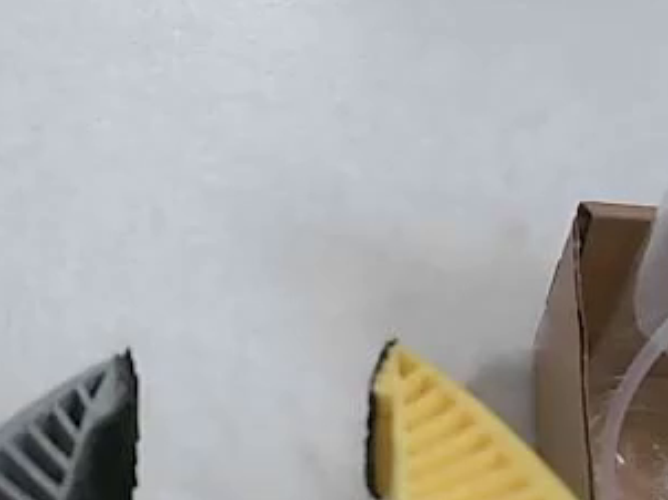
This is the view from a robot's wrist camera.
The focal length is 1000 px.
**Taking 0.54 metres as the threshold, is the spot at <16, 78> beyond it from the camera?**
No.

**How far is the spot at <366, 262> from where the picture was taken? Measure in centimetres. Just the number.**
29.9

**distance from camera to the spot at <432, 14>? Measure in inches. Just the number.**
14.9

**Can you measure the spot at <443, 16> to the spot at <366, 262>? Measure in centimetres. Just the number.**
12.6

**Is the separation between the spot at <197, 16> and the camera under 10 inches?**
No.

